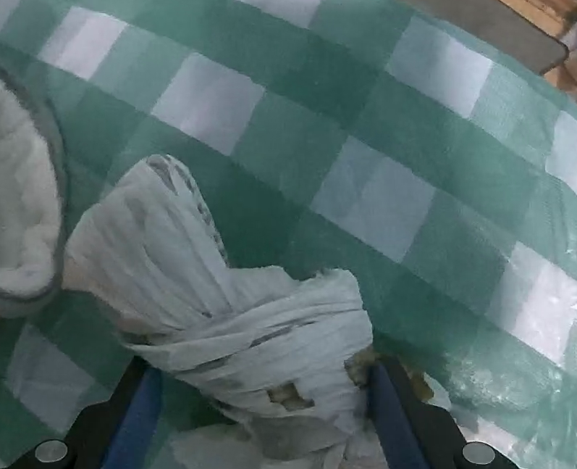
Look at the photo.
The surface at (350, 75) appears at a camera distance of 0.152 m.
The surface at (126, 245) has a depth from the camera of 0.100 m.
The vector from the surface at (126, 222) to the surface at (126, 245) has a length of 0.005 m.
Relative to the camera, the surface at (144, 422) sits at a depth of 0.096 m.
